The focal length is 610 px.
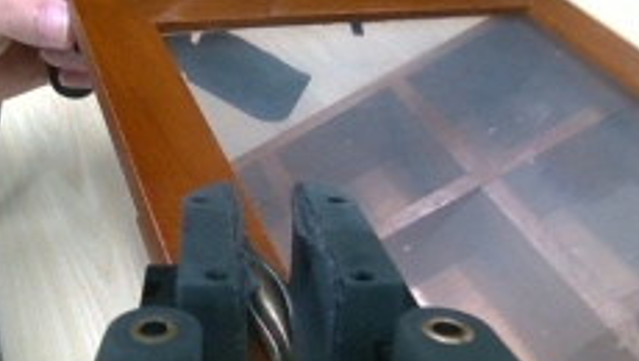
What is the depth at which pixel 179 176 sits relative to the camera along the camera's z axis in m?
0.14

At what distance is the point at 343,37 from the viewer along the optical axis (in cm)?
22.3

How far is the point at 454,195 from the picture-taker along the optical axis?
0.18 metres

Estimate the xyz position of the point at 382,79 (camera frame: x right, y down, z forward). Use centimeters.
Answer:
(2.0, -3.4, 21.2)

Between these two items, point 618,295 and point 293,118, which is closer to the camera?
point 618,295

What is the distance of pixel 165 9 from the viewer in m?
0.20

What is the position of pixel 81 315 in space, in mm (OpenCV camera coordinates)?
(-126, 72, 304)

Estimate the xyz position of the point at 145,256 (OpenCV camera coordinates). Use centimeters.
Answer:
(-9.4, 4.1, 31.6)

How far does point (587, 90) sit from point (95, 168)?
268mm

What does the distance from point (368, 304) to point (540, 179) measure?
134 mm

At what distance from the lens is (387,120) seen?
198 millimetres

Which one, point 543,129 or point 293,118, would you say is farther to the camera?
point 543,129

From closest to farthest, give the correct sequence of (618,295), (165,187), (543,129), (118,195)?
(165,187) → (618,295) → (543,129) → (118,195)

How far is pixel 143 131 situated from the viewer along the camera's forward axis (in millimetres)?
156

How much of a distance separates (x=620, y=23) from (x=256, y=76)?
0.723 feet

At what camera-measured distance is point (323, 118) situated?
0.19 metres

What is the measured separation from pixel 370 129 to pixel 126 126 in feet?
0.25

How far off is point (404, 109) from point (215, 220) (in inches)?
4.88

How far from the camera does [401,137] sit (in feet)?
0.64

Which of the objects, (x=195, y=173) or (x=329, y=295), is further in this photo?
(x=195, y=173)

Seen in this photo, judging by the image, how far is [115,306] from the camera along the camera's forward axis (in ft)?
0.99

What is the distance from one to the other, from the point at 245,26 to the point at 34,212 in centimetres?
22.2

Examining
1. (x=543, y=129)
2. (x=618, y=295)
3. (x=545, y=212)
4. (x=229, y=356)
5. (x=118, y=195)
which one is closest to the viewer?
(x=229, y=356)
